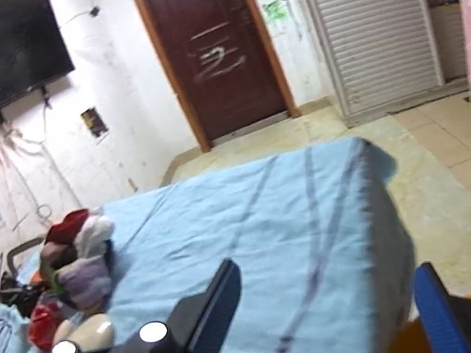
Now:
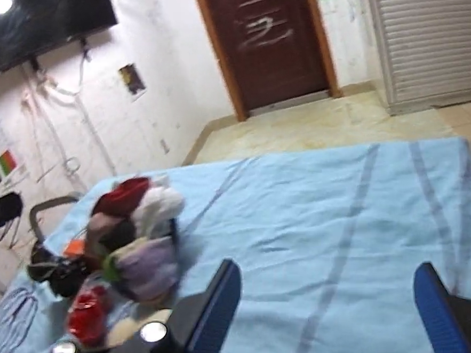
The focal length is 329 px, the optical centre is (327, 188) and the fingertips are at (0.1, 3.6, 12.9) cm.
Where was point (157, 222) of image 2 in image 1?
[92, 244]
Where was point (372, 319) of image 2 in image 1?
[244, 305]
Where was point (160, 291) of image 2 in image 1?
[95, 300]
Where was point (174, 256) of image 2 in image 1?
[106, 271]
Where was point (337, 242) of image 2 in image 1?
[228, 244]
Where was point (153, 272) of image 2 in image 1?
[87, 284]
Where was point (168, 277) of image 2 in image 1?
[100, 288]
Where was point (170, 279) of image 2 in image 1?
[102, 290]
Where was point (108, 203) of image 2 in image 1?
[56, 233]
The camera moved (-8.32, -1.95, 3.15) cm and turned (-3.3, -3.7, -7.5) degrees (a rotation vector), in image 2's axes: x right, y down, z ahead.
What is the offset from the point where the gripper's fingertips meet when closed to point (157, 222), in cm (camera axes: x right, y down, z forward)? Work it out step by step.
Match in image 1: (92, 244)
Lens distortion: too large to triangulate
Estimated depth: about 27.0 cm
Right of the camera: about -15.6 cm
Down from the camera: about 3.1 cm
Offset = (right, down, depth) - fingertips = (-15.6, 3.1, 27.0) - (0.1, 3.6, 12.9) = (-15.7, -0.5, 14.1) cm
If I closed now, would that point be between the fingertips? no
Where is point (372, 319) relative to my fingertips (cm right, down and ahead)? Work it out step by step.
Match in image 1: (244, 305)
Lens distortion: too large to triangulate
Estimated depth: about 19.4 cm
Right of the camera: about 2.8 cm
Down from the camera: about 8.2 cm
Offset = (right, down, depth) - fingertips = (2.8, 8.2, 19.4) - (0.1, 3.6, 12.9) = (2.7, 4.6, 6.5) cm
If I closed now, would that point be between the fingertips? no
